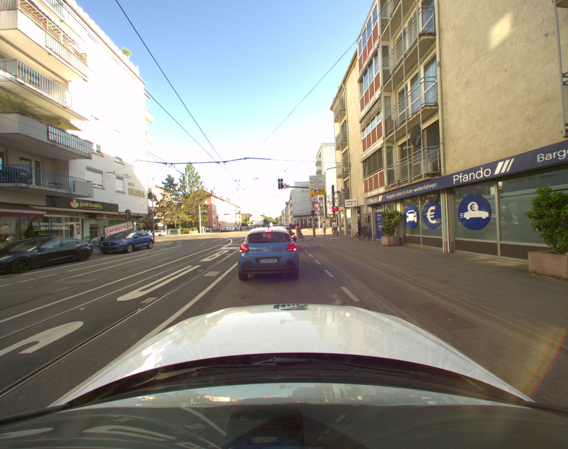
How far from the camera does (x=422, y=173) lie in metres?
8.68

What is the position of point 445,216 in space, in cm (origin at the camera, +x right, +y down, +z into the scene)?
(611, -25, 825)

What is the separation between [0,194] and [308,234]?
83.0 ft

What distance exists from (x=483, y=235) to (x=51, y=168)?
2498cm

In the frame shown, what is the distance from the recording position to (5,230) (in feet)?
39.9

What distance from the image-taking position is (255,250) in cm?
571

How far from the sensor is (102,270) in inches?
331

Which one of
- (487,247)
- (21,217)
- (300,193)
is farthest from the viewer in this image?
(300,193)

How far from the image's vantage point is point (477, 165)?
6.93 meters

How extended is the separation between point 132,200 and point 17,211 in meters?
10.5

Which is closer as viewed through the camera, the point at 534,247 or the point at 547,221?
the point at 547,221

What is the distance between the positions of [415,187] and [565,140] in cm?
491

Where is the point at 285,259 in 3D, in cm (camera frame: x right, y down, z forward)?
(-7, 96, 572)

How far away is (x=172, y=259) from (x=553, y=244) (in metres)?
13.0

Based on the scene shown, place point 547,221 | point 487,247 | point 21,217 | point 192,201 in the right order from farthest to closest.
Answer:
point 192,201 → point 21,217 → point 487,247 → point 547,221

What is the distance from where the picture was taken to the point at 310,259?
919 centimetres

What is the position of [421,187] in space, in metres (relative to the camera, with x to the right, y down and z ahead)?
(5.63, -1.49, 8.94)

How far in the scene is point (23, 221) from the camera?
1300 cm

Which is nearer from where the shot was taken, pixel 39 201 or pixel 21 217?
pixel 21 217

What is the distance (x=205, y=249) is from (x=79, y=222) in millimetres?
11375

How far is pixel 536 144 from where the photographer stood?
17.6 ft

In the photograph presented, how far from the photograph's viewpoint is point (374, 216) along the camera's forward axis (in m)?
14.7

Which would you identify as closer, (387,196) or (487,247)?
(487,247)
